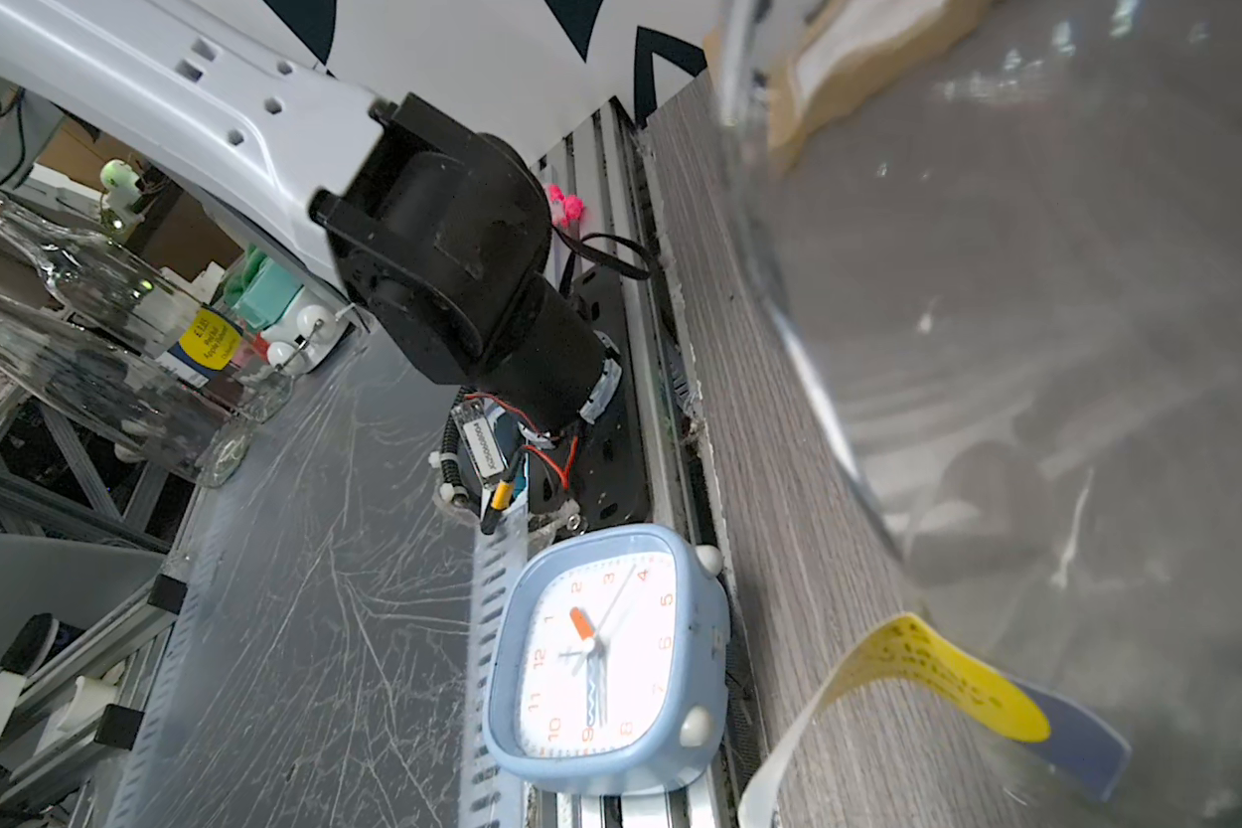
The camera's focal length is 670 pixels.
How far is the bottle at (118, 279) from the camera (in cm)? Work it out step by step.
Real span ≈ 7.1 cm
Edges: (89, 324), (135, 256)
Span in pixels = √((135 - 89)² + (324 - 256)²) = 82 px
Depth = focal length · real span / span in pixels = 670 · 7.1 / 82 = 58.0 cm
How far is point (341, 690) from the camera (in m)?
0.392
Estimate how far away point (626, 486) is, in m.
0.317
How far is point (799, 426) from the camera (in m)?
0.286
